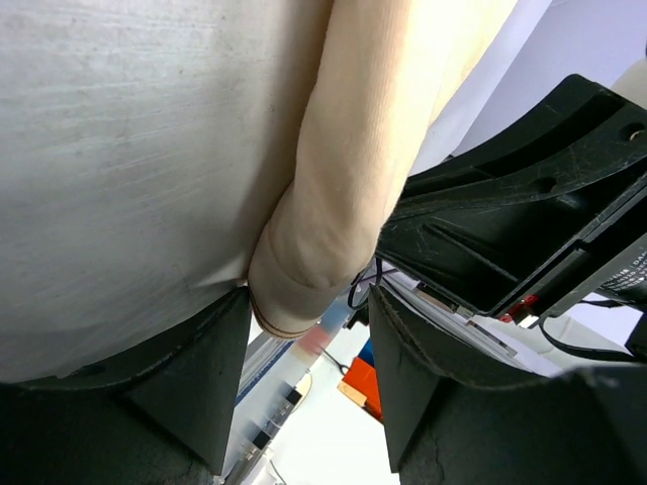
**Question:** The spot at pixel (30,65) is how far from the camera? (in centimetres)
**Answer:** 4.3cm or so.

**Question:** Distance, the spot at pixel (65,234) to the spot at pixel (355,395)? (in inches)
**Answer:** About 112.3in.

